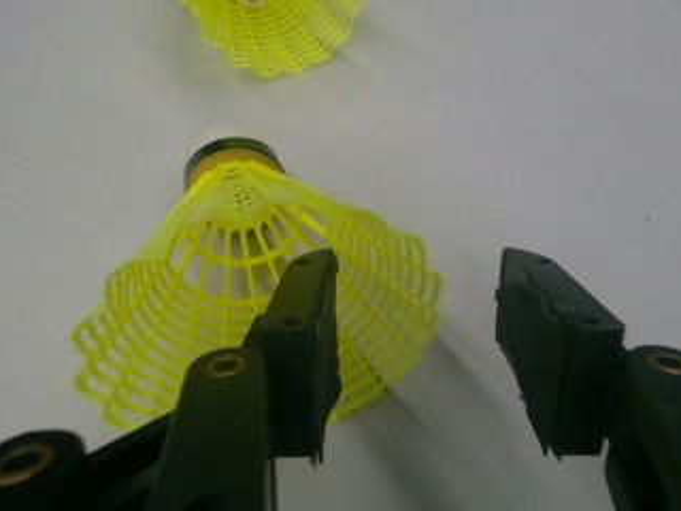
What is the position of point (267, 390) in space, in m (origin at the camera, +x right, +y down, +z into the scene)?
(-0.010, 0.018, 0.063)

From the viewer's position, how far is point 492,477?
0.342 ft

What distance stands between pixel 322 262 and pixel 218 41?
5.01 inches

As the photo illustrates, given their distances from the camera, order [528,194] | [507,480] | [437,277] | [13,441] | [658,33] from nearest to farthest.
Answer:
[13,441] → [507,480] → [437,277] → [528,194] → [658,33]

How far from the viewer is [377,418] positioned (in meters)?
0.111

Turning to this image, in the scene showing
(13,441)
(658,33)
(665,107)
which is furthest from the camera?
(658,33)

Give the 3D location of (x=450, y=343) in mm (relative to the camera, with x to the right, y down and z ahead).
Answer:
(29, 23, 121)

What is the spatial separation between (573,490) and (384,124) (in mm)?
124

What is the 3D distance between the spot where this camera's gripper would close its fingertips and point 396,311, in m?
0.017

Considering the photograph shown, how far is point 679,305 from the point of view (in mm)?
127

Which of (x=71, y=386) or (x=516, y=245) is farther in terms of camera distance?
(x=516, y=245)

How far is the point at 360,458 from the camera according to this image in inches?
4.20

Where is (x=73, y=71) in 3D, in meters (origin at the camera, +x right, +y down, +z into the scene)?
(-0.097, -0.067, 0.176)

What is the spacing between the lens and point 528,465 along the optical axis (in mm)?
106

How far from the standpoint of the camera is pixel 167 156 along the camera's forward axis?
0.155 meters

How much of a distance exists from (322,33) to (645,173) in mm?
131

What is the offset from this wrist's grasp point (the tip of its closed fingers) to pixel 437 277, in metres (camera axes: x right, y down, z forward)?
(0.009, 0.000, 0.016)

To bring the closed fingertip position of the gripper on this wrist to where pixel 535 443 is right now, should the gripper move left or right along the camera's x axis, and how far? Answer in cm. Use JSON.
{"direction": "right", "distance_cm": 2.9}

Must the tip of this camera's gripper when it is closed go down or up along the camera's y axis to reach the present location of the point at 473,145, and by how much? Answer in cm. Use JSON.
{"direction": "up", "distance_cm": 4.5}

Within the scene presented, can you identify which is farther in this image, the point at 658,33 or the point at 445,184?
the point at 658,33

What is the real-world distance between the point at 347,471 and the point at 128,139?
0.409ft

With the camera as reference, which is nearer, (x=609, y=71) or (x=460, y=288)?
(x=460, y=288)

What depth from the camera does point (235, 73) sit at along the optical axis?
0.578 ft

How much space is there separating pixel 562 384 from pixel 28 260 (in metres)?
0.138

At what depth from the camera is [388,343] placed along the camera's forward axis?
12.1 centimetres

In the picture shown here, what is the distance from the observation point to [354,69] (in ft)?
0.587

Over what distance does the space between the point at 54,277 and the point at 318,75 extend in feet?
0.364
